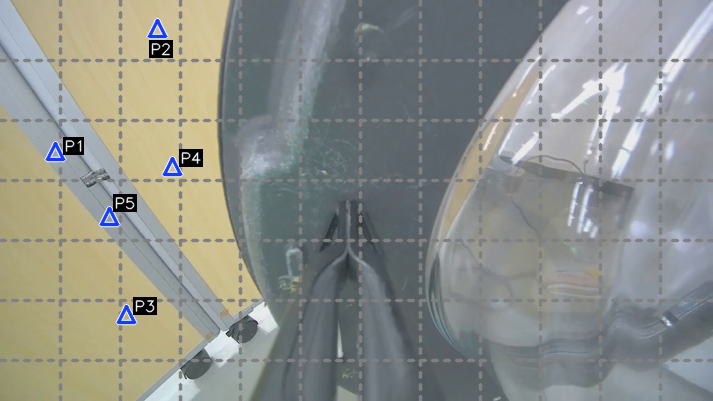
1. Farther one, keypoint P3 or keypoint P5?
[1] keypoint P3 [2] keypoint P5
[1]
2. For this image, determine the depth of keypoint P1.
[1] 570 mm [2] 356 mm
[2]
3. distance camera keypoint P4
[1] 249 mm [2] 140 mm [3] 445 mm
[3]
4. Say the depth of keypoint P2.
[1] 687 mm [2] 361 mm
[2]
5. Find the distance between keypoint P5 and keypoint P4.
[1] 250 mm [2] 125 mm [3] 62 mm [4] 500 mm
[2]
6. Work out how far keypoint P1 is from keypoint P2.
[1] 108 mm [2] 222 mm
[2]
